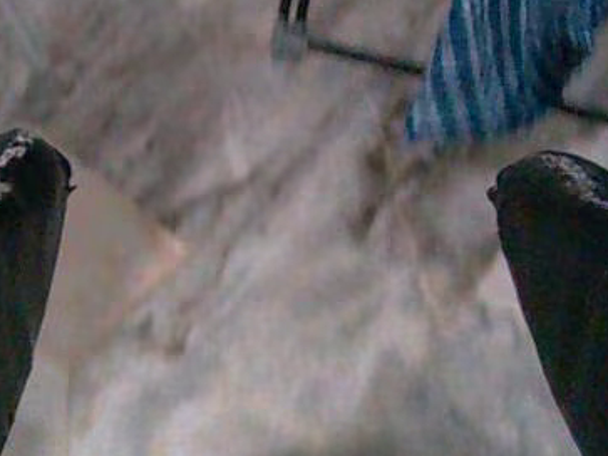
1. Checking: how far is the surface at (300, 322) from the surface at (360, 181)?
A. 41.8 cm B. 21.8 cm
B.
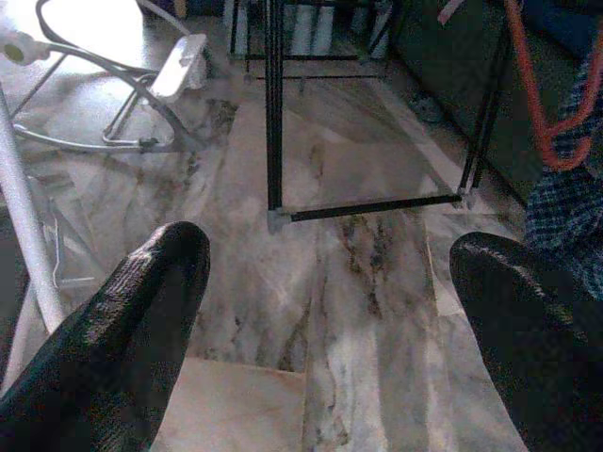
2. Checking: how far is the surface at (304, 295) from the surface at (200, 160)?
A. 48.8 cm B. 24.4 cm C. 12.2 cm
A.
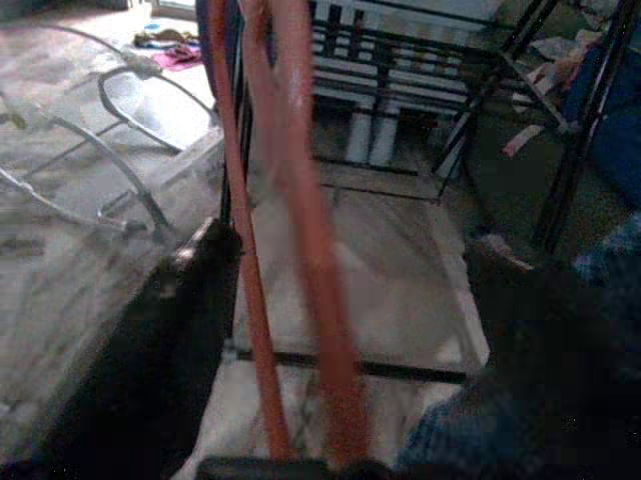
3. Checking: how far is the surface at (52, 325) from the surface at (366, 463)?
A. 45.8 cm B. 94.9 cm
B.
